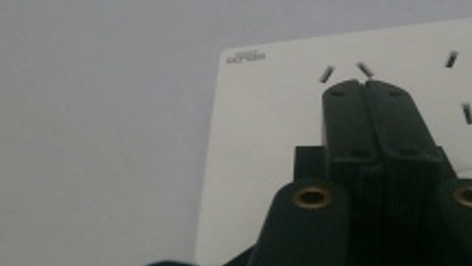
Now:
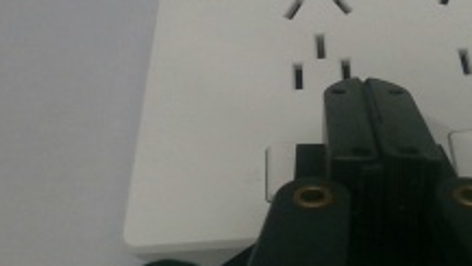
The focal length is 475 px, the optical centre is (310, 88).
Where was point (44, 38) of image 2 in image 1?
[121, 103]
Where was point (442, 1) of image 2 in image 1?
[448, 65]
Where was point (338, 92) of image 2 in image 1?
on the gripper
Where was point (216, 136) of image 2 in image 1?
[267, 178]
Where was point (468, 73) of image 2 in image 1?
[470, 122]
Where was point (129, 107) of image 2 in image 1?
[192, 158]
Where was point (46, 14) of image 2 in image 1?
[122, 83]
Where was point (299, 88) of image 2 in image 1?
hidden
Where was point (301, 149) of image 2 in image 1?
on the gripper
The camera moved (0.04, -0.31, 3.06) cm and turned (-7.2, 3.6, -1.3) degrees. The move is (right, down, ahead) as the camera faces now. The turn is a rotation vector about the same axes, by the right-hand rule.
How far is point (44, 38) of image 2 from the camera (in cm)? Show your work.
In image 1: (121, 103)
Lens distortion: small
Corrected for the turn = (121, 103) rotated by (7.2, -3.6, 1.3) degrees = (85, 38)
Shift in x = 85 - 44 = 41 px
Pixels from centre = 85 - 310 = -225 px
Depth = (focal length * move right - pixels from centre * move ahead) / shift = (475 * 0.04 - (-225) * 3.06) / 41 = (19 - (-688.5)) / 41 = 707.5 / 41 = 17.3 cm
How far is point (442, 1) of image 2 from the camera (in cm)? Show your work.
In image 1: (448, 65)
Lens distortion: small
Corrected for the turn = (448, 65) rotated by (7.2, -3.6, 1.3) degrees = (419, 8)
Shift in x = 419 - 442 = -23 px
Pixels from centre = 419 - 310 = 109 px
Depth = (focal length * move right - pixels from centre * move ahead) / shift = (475 * 0.04 - 109 * 3.06) / (-23) = (19 - 333.54) / (-23) = -314.54 / (-23) = 13.7 cm
